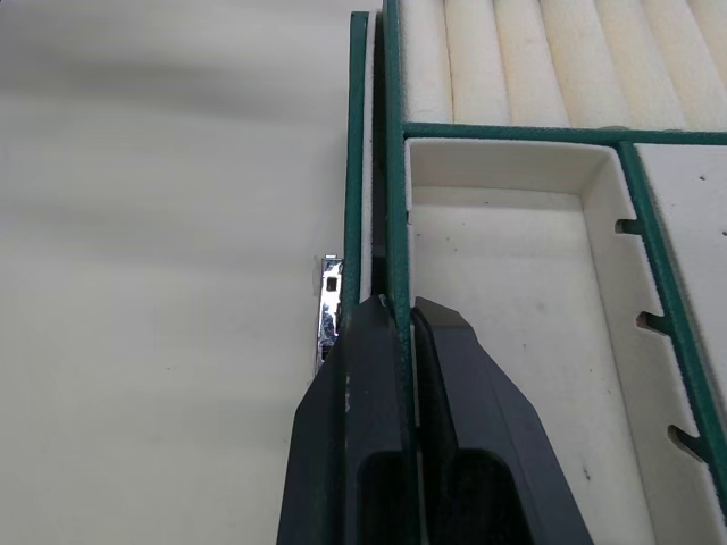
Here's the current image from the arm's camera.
[request] Less than 4.5 centimetres from the camera: is that where point (700,458) is? Answer yes or no.
[reply] No.
[request] Is point (687,315) less than 21 centimetres out from the lens? Answer yes or no.
[reply] Yes.
[request] Quick one: point (652,55) or point (311,439), which is farther out from the camera?
[reply] point (652,55)
[request] Which one's further back, point (611,481) or point (525,233)?
[reply] point (525,233)
[request] Where along the depth axis is point (598,76), counting from the camera in centimetres? Just the number.
[reply] 13.9
